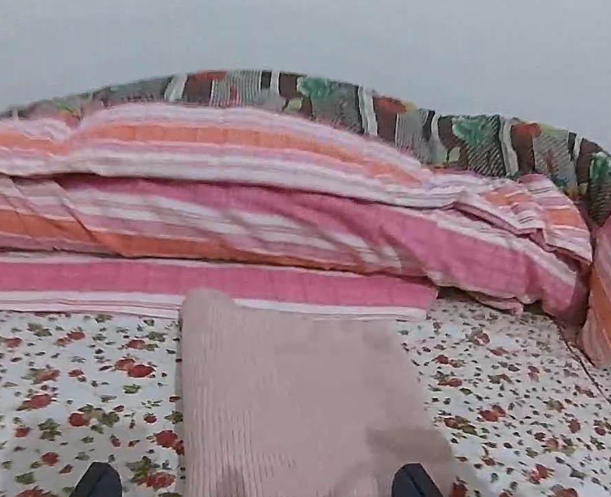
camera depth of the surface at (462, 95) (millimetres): 776
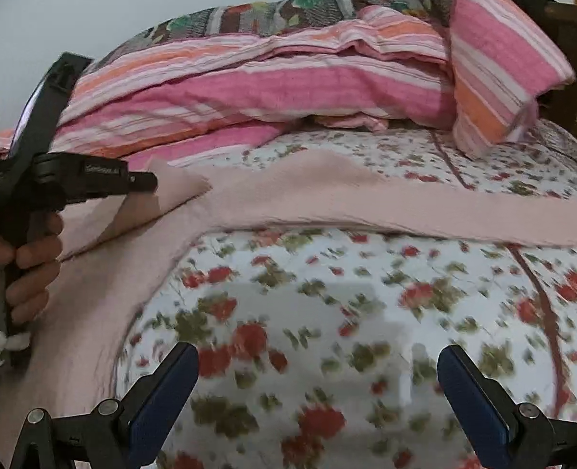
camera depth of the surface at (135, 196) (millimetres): 249
